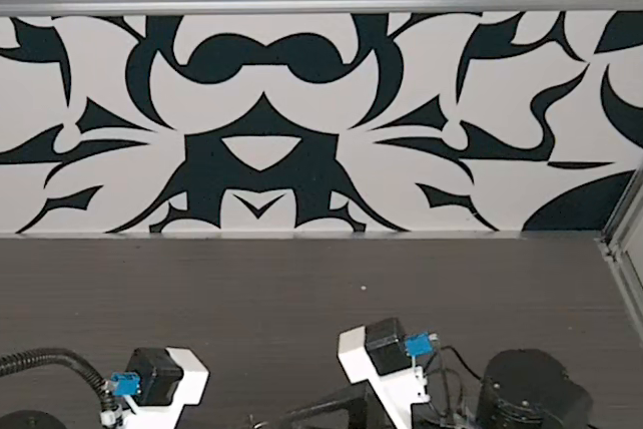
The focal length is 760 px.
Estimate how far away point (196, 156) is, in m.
1.159
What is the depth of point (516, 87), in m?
1.072
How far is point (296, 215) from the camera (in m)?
1.252
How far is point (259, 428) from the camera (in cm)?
59.8
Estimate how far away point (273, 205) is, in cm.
123.1
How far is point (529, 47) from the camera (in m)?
1.030
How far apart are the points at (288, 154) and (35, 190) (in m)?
0.405
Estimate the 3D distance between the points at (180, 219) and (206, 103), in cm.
21.7
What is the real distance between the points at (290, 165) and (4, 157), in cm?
43.8
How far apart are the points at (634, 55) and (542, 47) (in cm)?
12.9
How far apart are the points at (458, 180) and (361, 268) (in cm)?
20.5
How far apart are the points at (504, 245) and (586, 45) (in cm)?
34.0
